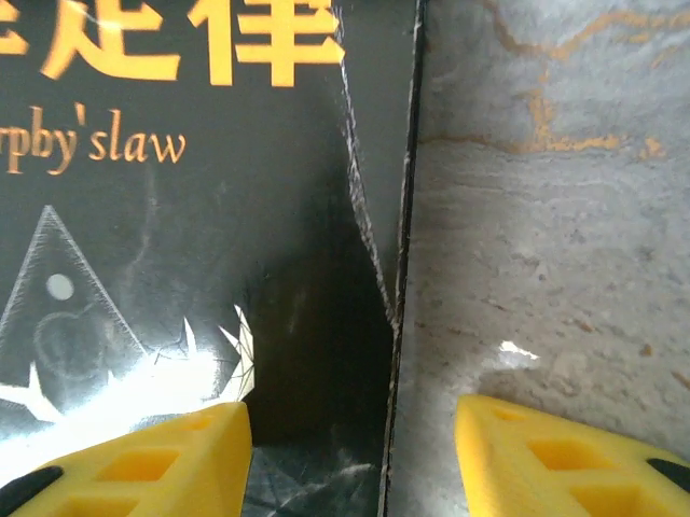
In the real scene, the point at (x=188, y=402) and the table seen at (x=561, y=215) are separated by 8.9 cm, point to point.
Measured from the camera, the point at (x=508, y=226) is 7.9 cm away.
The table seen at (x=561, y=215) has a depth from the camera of 7.1 cm.
